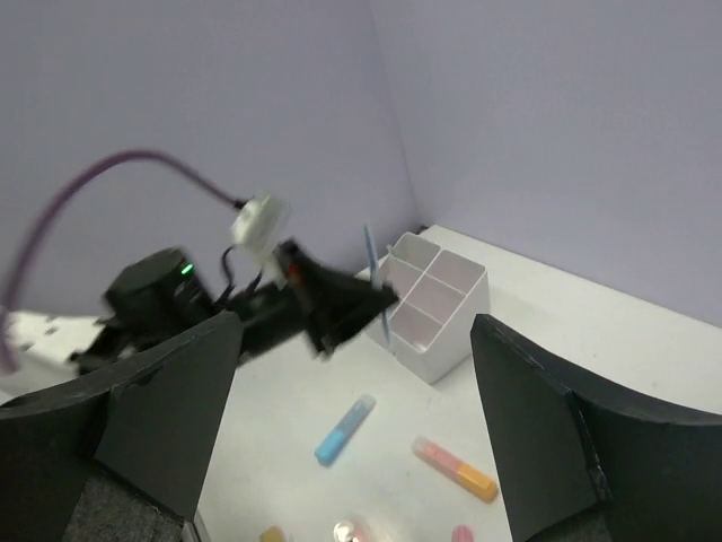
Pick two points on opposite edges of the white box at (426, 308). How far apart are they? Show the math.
Real span ≈ 19.2 cm
Edge pixels: (401, 363), (452, 252)
Apparent span = √((452 − 401)² + (363 − 252)²) = 122 px
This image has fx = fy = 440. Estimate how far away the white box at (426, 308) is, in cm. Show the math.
Distance = focal length × real span ÷ apparent span = 440 × 19.2 ÷ 122 = 69.2 cm
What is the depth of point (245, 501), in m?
0.58
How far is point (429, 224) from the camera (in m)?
1.08
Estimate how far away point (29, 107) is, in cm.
59.0
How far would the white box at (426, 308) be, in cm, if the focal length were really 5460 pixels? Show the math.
Distance = focal length × real span ÷ apparent span = 5460 × 19.2 ÷ 122 = 859.3 cm
